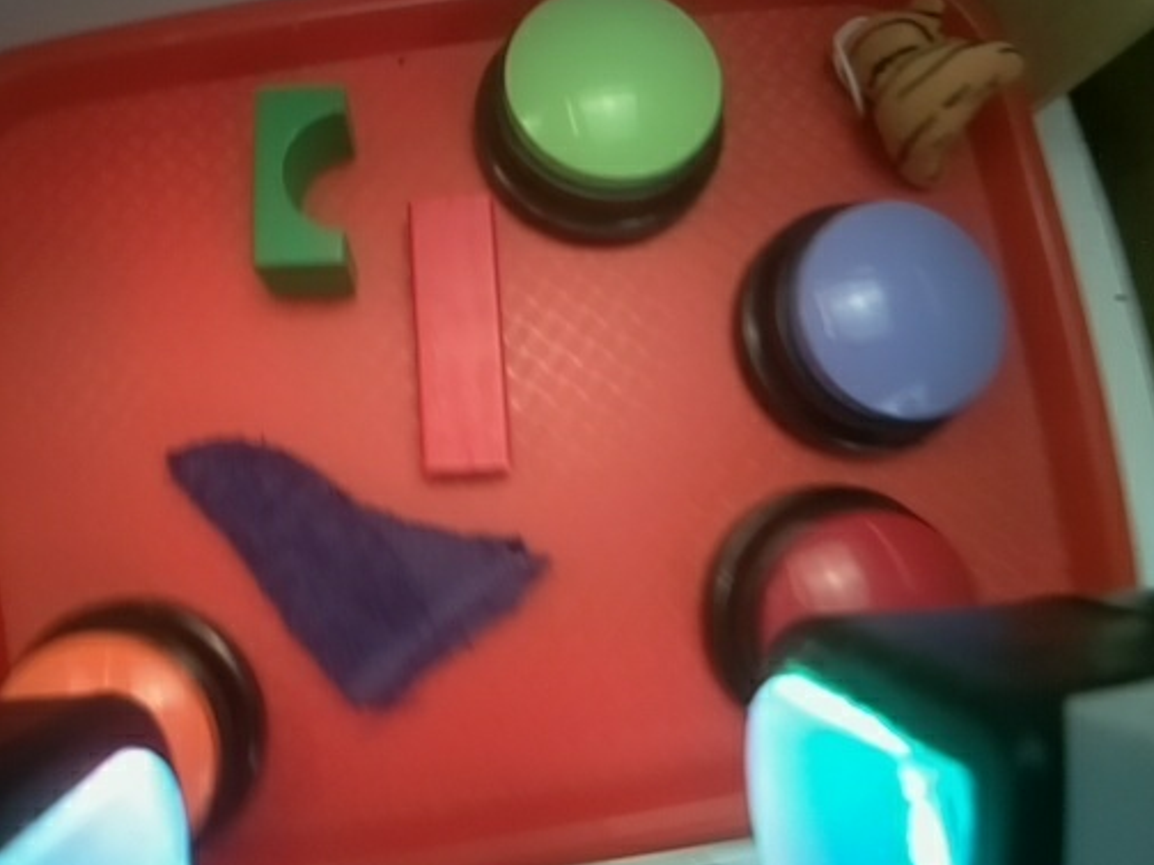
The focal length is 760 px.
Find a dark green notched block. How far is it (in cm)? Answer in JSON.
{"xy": [299, 196], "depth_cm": 25.5}
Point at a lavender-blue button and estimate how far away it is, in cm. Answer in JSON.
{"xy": [889, 308], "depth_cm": 23.1}
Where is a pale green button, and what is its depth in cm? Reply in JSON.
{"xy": [613, 86], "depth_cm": 23.8}
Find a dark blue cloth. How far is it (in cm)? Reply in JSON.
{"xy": [352, 560], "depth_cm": 24.4}
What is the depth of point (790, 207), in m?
0.269
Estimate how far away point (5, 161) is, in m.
0.266
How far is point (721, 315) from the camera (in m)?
0.265
